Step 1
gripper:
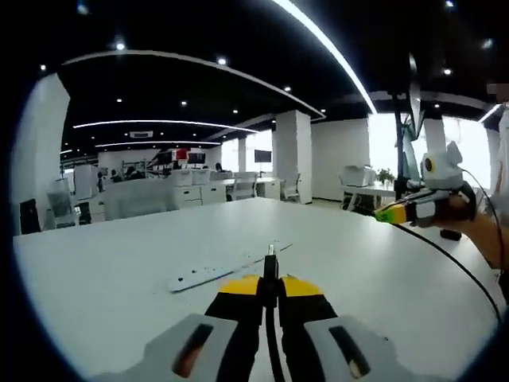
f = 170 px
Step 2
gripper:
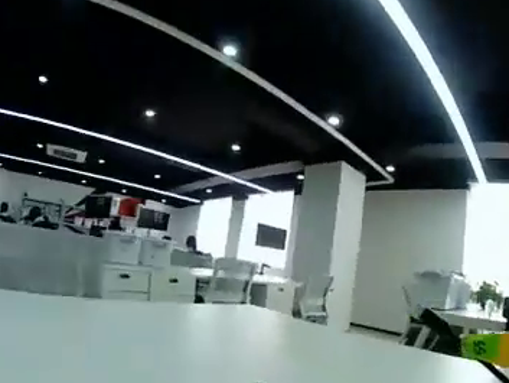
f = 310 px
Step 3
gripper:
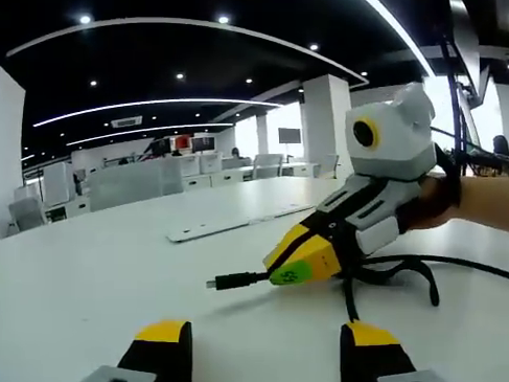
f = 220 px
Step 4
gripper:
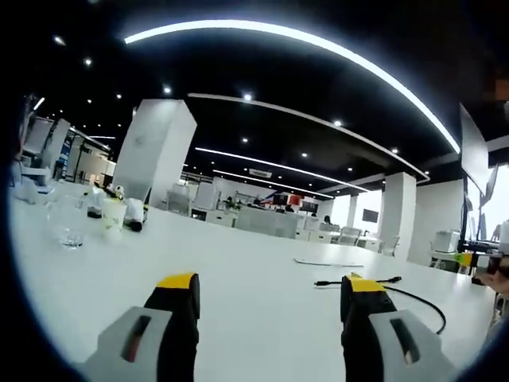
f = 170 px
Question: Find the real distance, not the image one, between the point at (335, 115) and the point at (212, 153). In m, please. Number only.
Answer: 4.03

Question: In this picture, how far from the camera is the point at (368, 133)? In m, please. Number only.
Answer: 2.95

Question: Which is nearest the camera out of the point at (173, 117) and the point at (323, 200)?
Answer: point at (173, 117)

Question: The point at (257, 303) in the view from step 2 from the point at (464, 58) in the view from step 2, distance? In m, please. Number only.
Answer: 3.09

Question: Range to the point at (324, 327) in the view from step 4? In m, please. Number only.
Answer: 0.17

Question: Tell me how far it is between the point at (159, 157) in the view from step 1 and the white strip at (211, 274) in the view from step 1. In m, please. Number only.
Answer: 5.07

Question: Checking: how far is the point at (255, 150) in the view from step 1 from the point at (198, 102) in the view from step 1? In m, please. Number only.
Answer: 2.11

